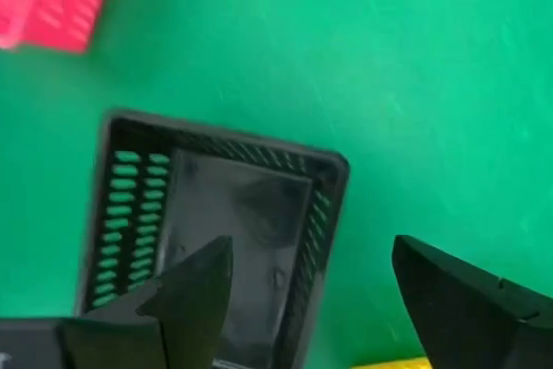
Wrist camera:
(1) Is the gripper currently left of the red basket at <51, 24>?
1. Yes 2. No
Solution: 2
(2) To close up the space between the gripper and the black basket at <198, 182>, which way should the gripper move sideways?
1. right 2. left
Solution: 2
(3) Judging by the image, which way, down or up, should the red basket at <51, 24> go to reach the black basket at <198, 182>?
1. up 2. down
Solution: 2
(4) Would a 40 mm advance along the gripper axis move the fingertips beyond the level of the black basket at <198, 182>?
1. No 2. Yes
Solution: 1
